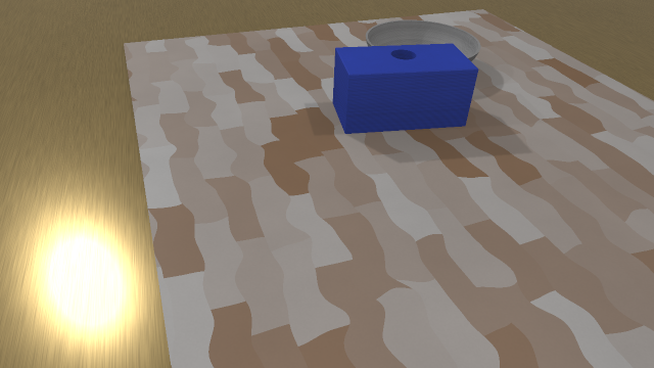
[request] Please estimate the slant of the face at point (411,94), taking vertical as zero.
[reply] 0°
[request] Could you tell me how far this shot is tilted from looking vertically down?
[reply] 53°
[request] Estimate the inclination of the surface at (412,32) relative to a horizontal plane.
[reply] 60°
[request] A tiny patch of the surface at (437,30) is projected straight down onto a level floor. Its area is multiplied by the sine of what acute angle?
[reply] 24°
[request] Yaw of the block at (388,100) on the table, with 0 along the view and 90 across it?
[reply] 78°
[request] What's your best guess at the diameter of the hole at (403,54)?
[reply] 0.014 m
